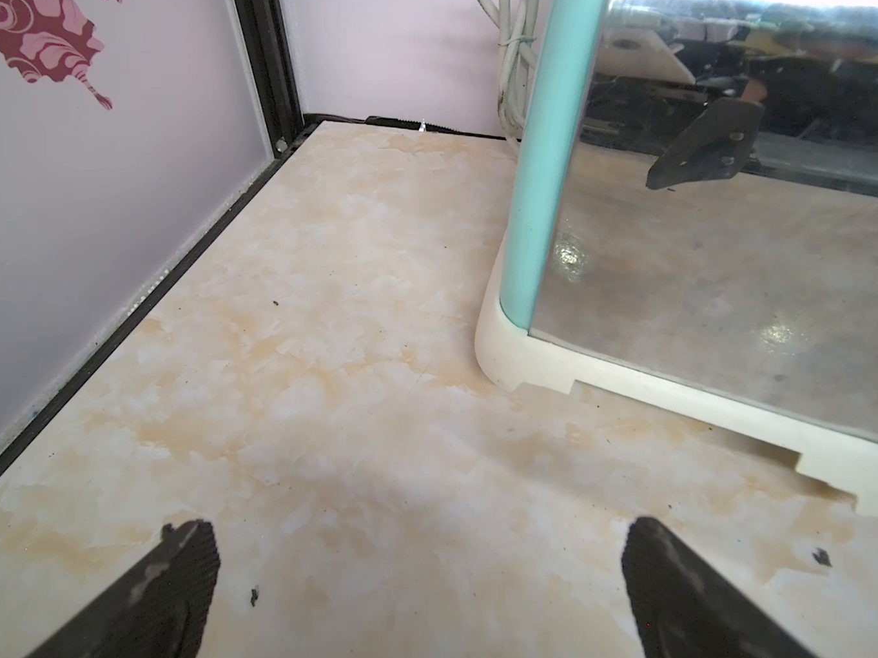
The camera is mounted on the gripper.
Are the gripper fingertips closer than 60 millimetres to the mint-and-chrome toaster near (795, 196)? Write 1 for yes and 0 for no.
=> 0
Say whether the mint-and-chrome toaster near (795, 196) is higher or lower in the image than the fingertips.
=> higher
